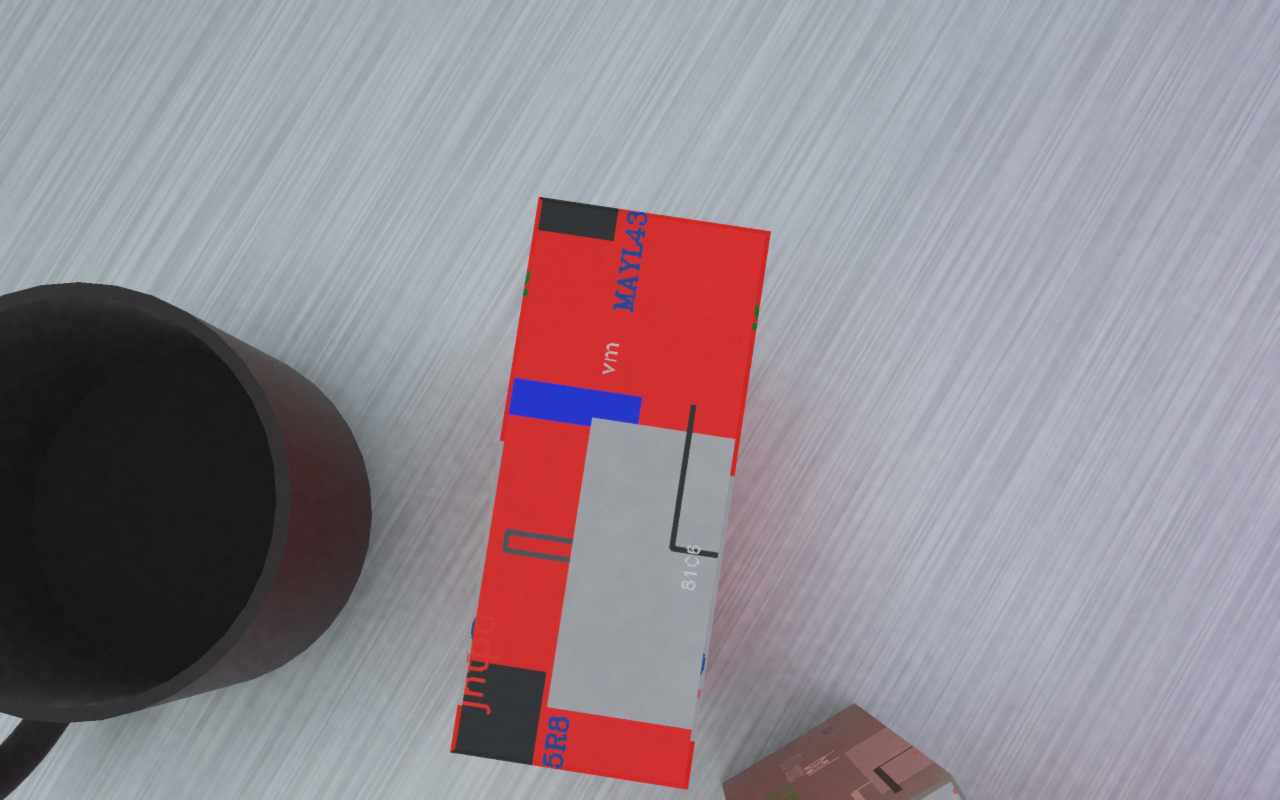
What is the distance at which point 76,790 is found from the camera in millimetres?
481

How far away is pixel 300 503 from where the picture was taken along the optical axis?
1.286 feet

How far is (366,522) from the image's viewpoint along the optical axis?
47.9cm

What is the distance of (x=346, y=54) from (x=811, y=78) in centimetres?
12.2

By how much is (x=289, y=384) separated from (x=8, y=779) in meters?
0.114

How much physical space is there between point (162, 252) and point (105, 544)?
0.252 feet

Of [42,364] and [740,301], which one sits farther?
[42,364]

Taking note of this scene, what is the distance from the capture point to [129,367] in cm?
48.6

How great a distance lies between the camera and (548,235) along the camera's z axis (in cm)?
31.1

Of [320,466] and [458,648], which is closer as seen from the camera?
[320,466]

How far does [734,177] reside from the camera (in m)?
0.493

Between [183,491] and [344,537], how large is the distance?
5.9 centimetres

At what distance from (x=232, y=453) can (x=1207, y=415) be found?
9.83 inches

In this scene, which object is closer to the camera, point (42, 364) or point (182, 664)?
point (42, 364)

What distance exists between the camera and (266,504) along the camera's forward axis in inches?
19.02

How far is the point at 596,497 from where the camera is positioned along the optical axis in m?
0.307

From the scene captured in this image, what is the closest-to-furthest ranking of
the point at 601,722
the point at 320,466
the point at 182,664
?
the point at 601,722 → the point at 320,466 → the point at 182,664

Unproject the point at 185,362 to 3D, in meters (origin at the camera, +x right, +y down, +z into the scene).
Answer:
(-0.117, -0.010, 0.487)

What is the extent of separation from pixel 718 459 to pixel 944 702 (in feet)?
0.645

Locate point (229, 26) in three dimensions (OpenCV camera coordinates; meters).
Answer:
(-0.108, -0.098, 0.498)

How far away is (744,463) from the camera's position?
486mm

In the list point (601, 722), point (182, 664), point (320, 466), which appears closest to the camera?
point (601, 722)

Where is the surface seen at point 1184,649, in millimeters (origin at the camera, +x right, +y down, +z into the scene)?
(138, 63, 480)
